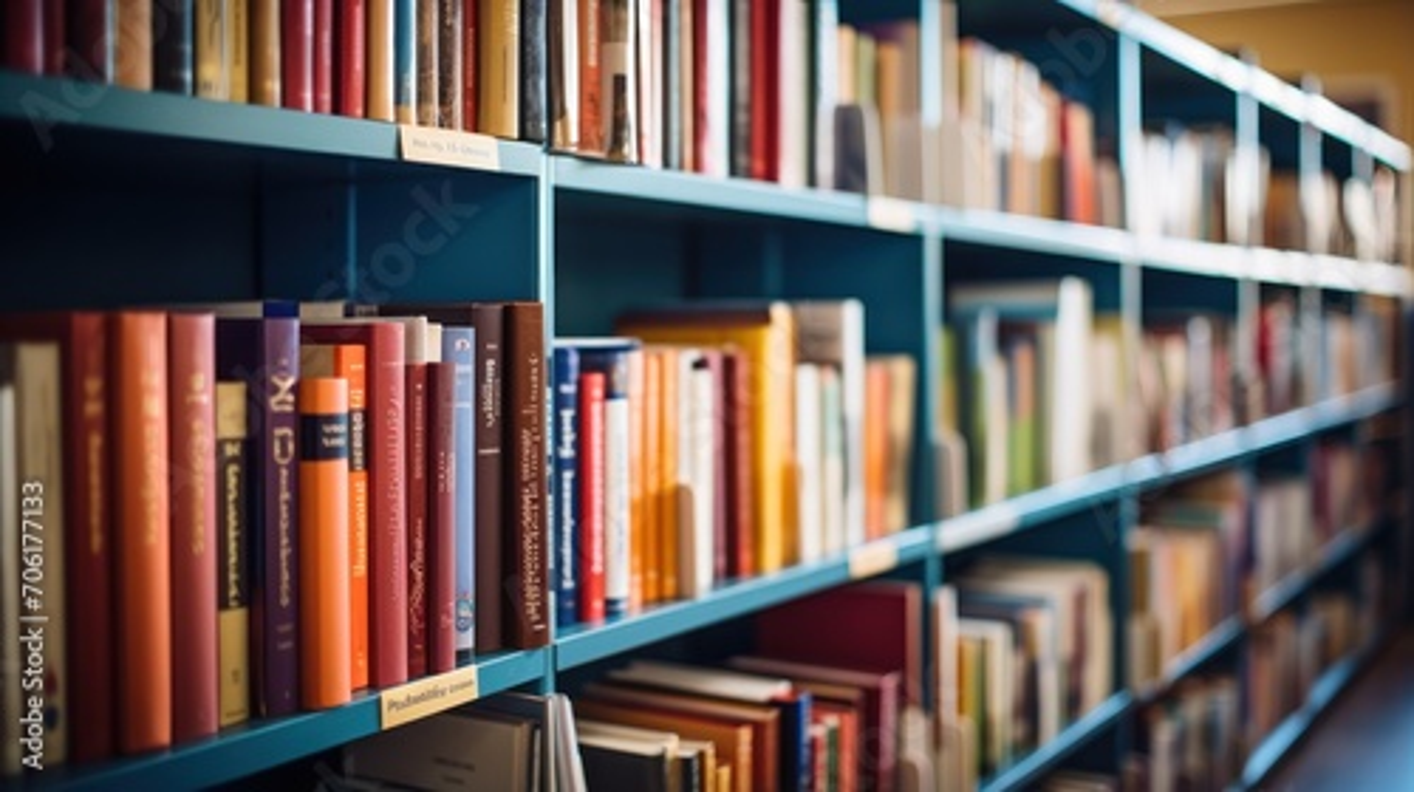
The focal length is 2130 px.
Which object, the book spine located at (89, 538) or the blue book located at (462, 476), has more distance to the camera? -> The blue book is deeper.
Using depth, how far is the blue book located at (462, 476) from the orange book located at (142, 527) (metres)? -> I get 0.245 metres.
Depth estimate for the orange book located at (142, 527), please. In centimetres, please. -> The depth is 120.4 centimetres.
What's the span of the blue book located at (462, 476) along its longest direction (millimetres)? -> around 208 millimetres
